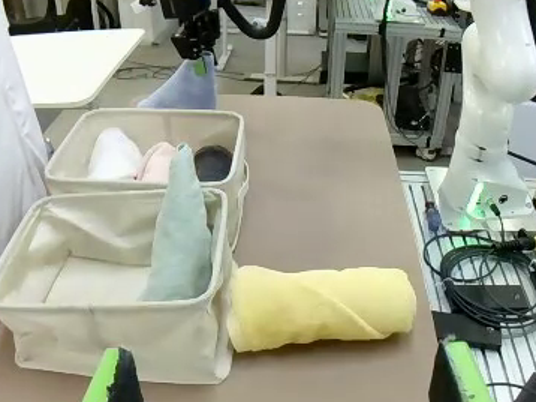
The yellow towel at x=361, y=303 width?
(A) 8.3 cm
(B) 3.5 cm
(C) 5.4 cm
(A) 8.3 cm
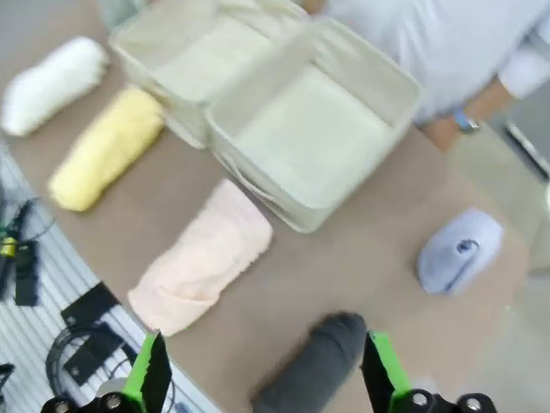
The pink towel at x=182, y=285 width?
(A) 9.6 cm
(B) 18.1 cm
(A) 9.6 cm
